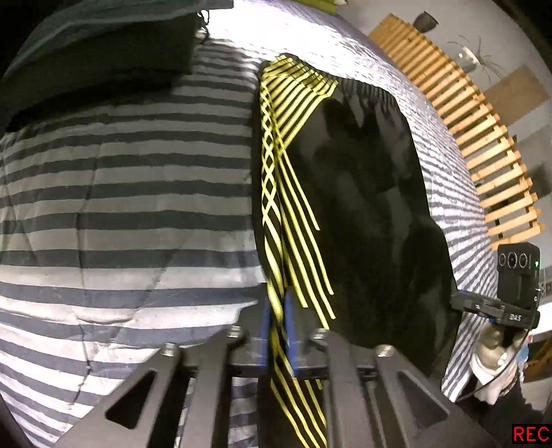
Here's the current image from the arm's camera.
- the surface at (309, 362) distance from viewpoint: 6 cm
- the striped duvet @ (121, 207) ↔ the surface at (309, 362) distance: 13 cm
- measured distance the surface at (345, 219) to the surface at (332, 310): 7 cm
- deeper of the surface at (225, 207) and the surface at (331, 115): the surface at (331, 115)
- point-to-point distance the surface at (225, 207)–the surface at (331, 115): 15 cm
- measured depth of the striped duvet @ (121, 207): 10 cm
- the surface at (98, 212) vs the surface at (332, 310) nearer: the surface at (98, 212)
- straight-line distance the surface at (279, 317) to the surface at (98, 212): 12 cm
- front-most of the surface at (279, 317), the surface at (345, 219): the surface at (279, 317)
